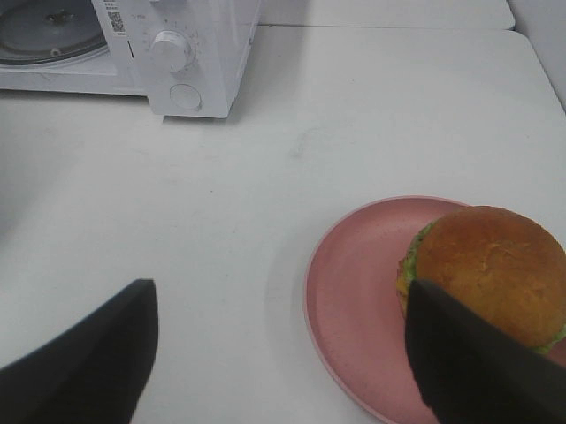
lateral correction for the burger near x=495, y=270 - Right.
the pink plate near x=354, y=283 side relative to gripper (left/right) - Right.
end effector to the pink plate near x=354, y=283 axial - 22 cm.
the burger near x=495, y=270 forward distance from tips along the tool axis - 13 cm.
